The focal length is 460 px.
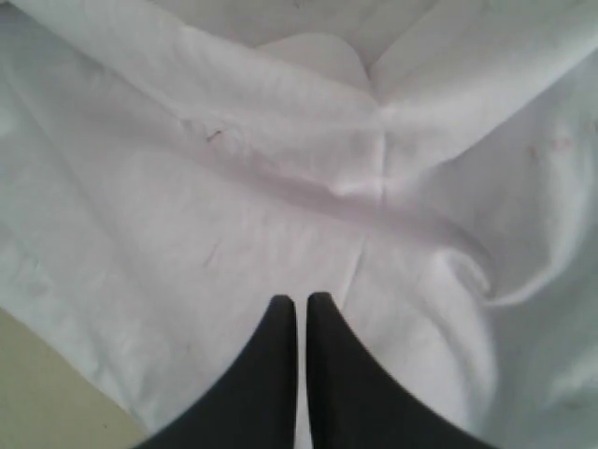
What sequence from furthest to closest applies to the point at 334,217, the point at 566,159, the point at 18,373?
the point at 18,373, the point at 334,217, the point at 566,159

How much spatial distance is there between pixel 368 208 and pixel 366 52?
6.5 cm

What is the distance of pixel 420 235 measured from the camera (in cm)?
18.6

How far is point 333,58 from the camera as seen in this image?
192 millimetres

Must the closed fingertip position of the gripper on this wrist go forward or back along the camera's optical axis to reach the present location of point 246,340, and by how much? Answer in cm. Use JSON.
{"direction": "forward", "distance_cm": 8.3}

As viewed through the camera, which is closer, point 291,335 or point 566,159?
point 291,335

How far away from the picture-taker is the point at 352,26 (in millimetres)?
194

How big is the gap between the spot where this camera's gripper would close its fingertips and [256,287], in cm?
8.6

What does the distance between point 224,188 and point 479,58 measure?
0.391 ft

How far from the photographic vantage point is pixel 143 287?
22.1 centimetres

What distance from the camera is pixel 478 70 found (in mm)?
169

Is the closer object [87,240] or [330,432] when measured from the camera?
[330,432]

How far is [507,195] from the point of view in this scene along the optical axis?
0.574 feet

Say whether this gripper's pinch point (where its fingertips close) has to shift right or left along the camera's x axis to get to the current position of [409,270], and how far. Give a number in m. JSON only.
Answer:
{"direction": "right", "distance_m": 0.045}

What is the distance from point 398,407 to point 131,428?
204 mm

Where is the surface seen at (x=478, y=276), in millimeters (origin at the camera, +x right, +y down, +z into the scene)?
(69, 27, 177)

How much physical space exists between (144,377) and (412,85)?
0.18m

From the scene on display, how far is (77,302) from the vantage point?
0.762 ft

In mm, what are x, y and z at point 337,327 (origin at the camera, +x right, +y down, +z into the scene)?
(8, 26, 96)

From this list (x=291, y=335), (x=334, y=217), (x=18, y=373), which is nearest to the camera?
(x=291, y=335)

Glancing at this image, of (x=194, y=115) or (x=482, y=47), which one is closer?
(x=482, y=47)

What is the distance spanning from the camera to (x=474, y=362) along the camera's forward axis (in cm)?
17.6

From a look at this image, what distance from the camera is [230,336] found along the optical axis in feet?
0.68

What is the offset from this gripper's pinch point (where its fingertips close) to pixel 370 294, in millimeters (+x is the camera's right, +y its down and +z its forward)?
(30, 5, 69)

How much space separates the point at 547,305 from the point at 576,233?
2.8cm

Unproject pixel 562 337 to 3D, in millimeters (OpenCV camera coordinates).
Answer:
(93, 46, 163)
